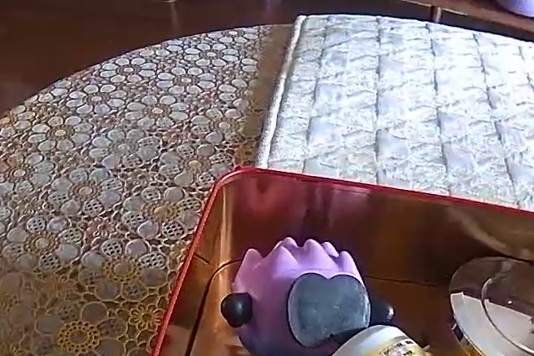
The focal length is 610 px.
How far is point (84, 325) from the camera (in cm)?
26.5
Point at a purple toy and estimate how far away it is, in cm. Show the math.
Location: (297, 302)
Endpoints: (241, 342), (349, 254)
Span in pixels = √((349 − 241)² + (342 − 254)²) = 139 px
Actual span ≈ 5.1 cm
Distance = focal length × actual span ÷ span in pixels = 610 × 5.1 ÷ 139 = 22.4 cm
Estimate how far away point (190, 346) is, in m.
0.238
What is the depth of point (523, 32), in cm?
158.5
